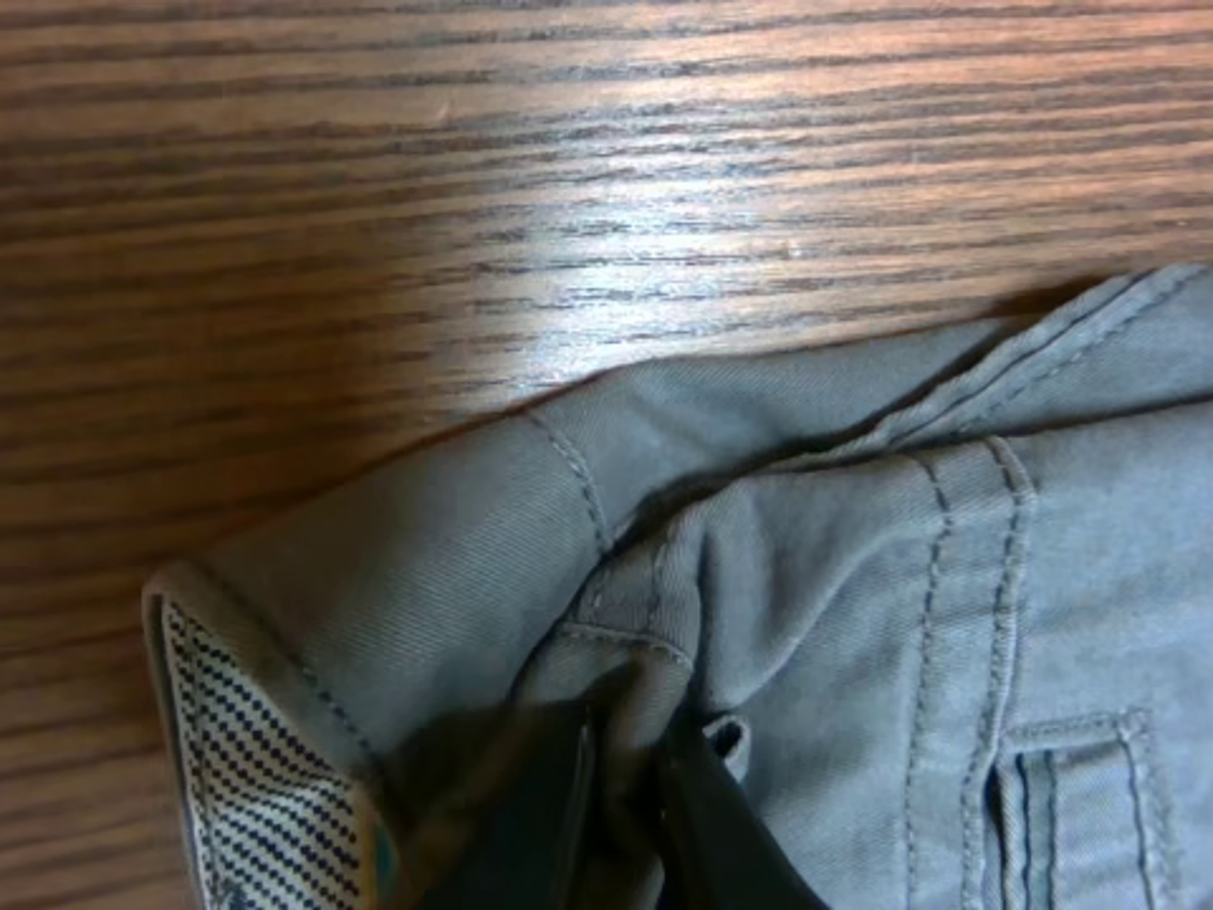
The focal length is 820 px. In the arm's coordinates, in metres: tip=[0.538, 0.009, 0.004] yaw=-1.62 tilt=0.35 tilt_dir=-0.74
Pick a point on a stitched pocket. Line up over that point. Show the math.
Stitched pocket: pixel (1077, 782)
Spot straight below the gripper: (622, 747)
Error right in the image ≈ 0.068 m
Error up in the image ≈ -0.016 m
Image right, in the arm's axes = (cos(yaw), sin(yaw)) = (cos(-1.62), sin(-1.62)) = (-0.049, -0.999)
Image up, in the arm's axes = (-sin(yaw), cos(yaw)) = (0.999, -0.049)
Move = error right × image right + error up × image up = 0.068 × (-0.049, -0.999) + (-0.016) × (0.999, -0.049) = (-0.019, -0.067) m
Target = tip + move = (0.538, 0.009) + (-0.019, -0.067) = (0.519, -0.058) m
Distance to move = √((-0.019)² + (-0.067)²) = 0.070 m
Lined up before the move (within 0.02 m)? 0.070 ≥ 0.02, so no
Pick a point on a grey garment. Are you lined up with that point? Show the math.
Grey garment: pixel (1012, 554)
Spot straight below the gripper: (622, 747)
Error right in the image ≈ 0.053 m
Error up in the image ≈ 0.019 m
Image right, in the arm's axes = (cos(yaw), sin(yaw)) = (cos(-1.62), sin(-1.62)) = (-0.049, -0.999)
Image up, in the arm's axes = (-sin(yaw), cos(yaw)) = (0.999, -0.049)
Move = error right × image right + error up × image up = 0.053 × (-0.049, -0.999) + 0.019 × (0.999, -0.049) = (0.016, -0.054) m
Target = tip + move = (0.538, 0.009) + (0.016, -0.054) = (0.554, -0.045) m
Distance to move = √(0.016² + (-0.054)²) = 0.056 m
Lined up (within 0.02 m)? 0.056 ≥ 0.02, so no
